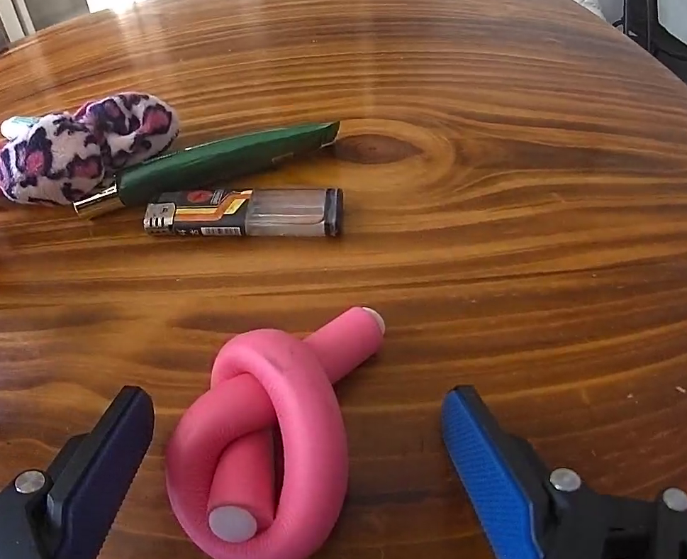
Question: Estimate the distance between the camera and the knotted pink foam roller at pixel (262,457).
(1) 7.0 centimeters
(2) 3.2 centimeters
(3) 10.3 centimeters
(4) 4.8 centimeters
Answer: (3)

Question: Estimate the distance between the camera and the spot at pixel (288,410).
(1) 4.5 centimeters
(2) 0.9 centimeters
(3) 9.9 centimeters
(4) 2.0 centimeters
Answer: (3)

Question: Estimate the distance between the camera and the spot at pixel (431,310).
(1) 26.5 centimeters
(2) 4.9 centimeters
(3) 8.6 centimeters
(4) 15.1 centimeters
Answer: (4)

